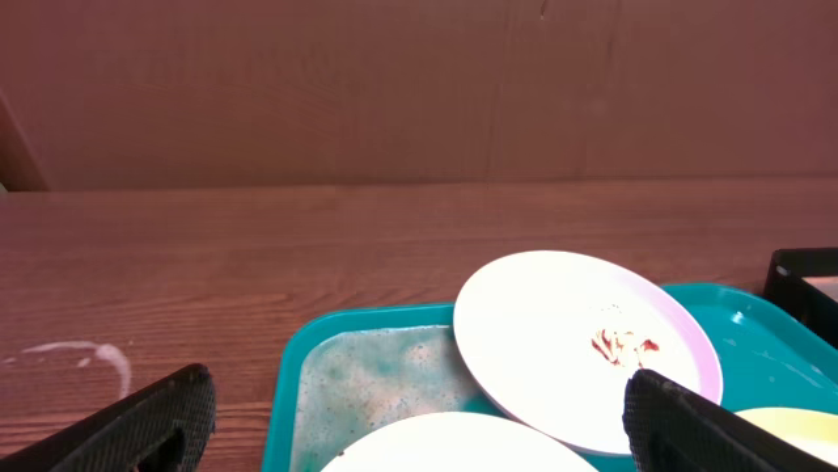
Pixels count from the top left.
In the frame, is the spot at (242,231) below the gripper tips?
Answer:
No.
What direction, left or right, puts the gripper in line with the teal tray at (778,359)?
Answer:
The answer is right.
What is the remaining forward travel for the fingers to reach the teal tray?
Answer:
0.184 meters forward.
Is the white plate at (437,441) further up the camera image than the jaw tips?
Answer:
No.
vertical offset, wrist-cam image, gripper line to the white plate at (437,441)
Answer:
That's 0.111 meters down, gripper frame.
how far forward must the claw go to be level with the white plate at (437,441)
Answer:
About 0.074 meters, forward only.
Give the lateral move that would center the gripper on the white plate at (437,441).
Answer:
Should be 0.009 meters right.
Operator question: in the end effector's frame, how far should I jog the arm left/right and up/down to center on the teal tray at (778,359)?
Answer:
It's 0.280 meters right and 0.159 meters down in the gripper's frame.
